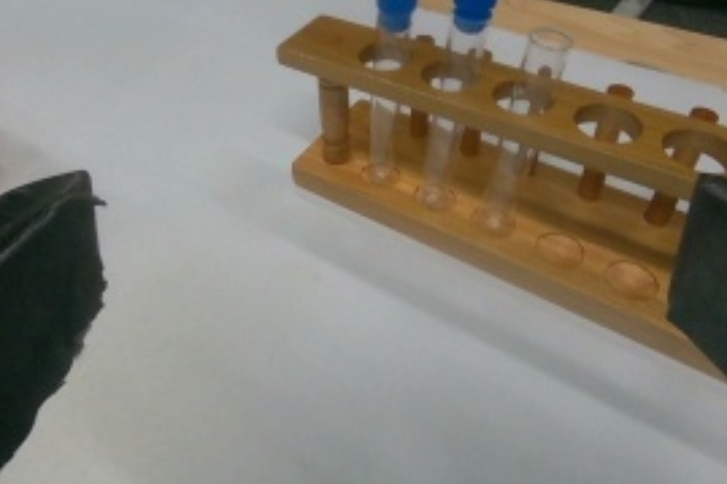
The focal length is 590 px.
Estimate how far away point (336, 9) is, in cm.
45.7
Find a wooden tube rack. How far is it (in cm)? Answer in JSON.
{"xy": [587, 247], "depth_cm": 25.2}
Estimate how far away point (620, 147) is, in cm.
19.5
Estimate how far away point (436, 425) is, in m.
0.216
